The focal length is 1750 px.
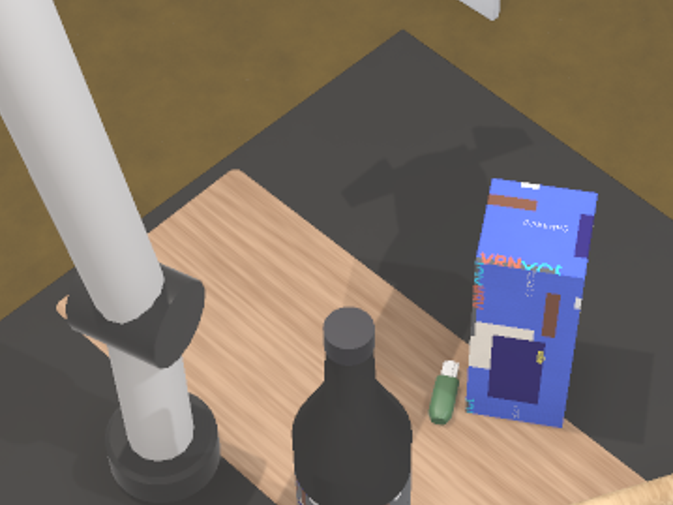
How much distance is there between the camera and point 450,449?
1306 mm

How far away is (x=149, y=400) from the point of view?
47.31 inches

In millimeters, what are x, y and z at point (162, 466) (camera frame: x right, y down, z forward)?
(-126, 155, 1262)

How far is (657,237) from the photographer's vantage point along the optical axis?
142.4 centimetres

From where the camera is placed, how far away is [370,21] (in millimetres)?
2606

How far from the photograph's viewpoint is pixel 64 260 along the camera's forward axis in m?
2.347

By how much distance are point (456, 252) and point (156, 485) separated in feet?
1.066

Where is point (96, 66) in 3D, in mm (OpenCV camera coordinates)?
(-353, -273, 2563)

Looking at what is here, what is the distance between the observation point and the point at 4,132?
2488 mm

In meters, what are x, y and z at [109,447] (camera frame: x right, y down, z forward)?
(-0.166, 0.143, 1.274)

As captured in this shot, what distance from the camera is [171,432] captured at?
1241mm

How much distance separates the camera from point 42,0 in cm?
85.3

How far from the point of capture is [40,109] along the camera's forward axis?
2.973 feet
